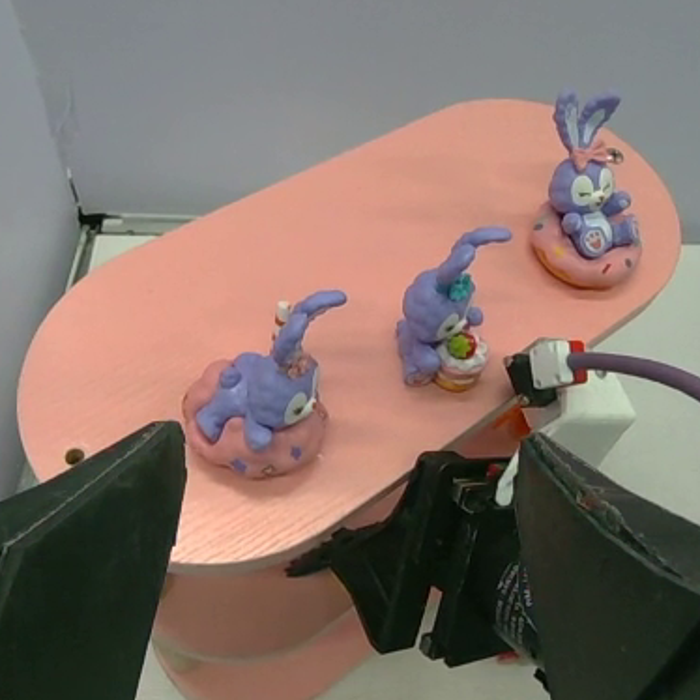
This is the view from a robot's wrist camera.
distance from fingertips to the round pink toy at (253, 412) (centimeters)? Roughly is fine. Tell me briefly. My estimate: 15 centimetres.
